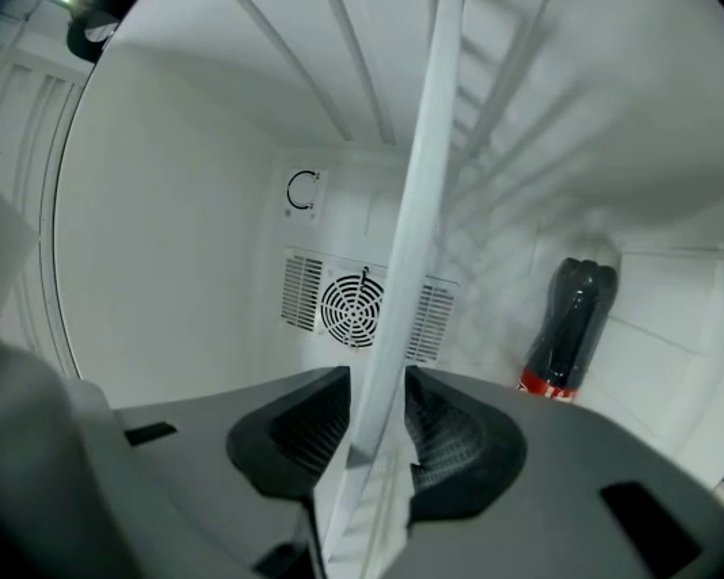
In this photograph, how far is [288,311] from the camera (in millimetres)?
247

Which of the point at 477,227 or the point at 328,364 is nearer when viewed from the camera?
the point at 477,227

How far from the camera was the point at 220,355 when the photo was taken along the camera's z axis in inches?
8.17

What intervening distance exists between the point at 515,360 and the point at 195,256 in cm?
33.4

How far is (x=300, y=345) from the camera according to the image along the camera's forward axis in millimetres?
251

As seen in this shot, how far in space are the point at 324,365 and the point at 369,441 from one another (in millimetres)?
172

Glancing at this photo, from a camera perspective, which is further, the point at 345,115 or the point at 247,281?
the point at 247,281

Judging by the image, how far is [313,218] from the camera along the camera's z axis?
0.215 metres

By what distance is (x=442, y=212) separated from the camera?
182 mm

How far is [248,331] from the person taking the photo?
24.5cm

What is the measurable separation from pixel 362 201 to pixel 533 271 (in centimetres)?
19.0

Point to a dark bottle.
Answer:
(570, 324)

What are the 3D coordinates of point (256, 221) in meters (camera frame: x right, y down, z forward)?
(-0.120, -0.075, 0.212)

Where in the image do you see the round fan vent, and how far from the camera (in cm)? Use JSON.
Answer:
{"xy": [361, 307], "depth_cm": 21.4}

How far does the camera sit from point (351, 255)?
0.688 feet

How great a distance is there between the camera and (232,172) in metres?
0.160

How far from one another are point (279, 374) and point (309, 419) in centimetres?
22.4

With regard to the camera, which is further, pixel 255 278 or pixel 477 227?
pixel 255 278

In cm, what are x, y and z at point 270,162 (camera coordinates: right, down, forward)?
(-10.6, -14.2, 19.7)
